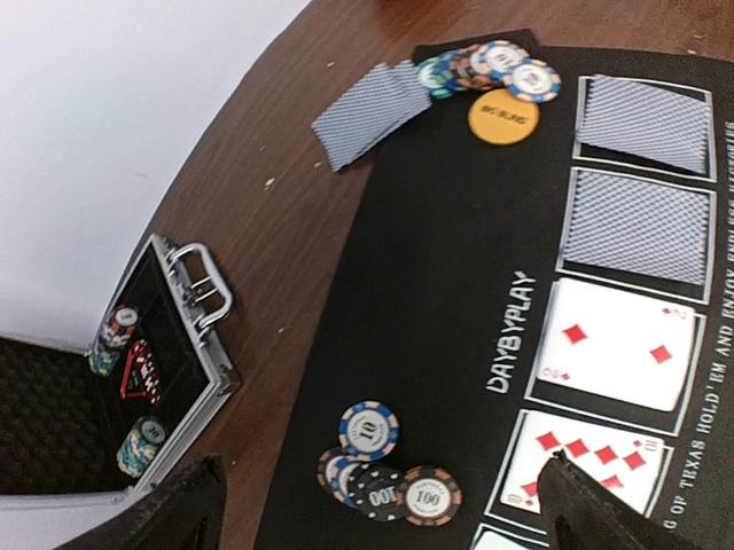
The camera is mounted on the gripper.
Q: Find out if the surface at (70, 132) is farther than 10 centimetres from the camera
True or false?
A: true
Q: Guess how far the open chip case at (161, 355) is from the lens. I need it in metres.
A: 0.364 metres
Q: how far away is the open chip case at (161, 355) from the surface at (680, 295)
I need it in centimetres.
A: 45.2 centimetres
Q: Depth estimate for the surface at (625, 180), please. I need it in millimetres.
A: 198 millimetres
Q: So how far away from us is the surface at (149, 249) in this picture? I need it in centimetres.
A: 36.7 centimetres
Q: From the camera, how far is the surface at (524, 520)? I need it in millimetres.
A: 188 millimetres
